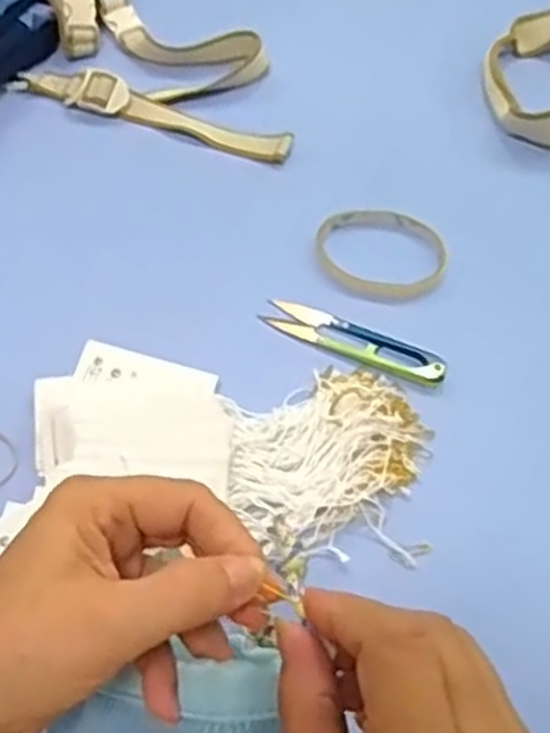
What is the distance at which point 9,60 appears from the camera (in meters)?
0.721

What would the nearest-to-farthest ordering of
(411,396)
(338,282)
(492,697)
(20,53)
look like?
(492,697) < (411,396) < (338,282) < (20,53)

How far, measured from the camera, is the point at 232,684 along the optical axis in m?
0.287

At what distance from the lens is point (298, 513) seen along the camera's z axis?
44.2cm

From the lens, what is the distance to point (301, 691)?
26.4 cm

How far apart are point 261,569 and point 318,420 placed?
20.5cm

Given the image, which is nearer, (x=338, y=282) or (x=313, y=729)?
(x=313, y=729)

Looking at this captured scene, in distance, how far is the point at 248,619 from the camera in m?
0.289

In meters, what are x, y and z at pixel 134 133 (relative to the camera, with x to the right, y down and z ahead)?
(-0.113, -0.188, 0.680)

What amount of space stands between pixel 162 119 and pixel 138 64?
8.6 centimetres

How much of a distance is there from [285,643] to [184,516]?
51mm

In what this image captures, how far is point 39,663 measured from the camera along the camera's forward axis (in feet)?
0.810

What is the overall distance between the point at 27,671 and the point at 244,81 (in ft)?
1.895

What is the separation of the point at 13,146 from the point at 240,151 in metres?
0.178

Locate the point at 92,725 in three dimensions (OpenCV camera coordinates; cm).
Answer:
(-6.8, 13.3, 31.8)

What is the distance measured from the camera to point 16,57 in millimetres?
726

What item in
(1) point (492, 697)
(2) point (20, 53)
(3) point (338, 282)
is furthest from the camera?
(2) point (20, 53)

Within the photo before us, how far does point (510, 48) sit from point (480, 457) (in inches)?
17.29

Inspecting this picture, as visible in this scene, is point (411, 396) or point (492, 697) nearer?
point (492, 697)

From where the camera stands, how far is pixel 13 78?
72.2 centimetres

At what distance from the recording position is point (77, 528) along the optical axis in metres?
0.270

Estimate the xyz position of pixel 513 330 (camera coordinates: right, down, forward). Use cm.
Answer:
(14.9, -2.3, 55.0)

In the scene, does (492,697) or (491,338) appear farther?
(491,338)
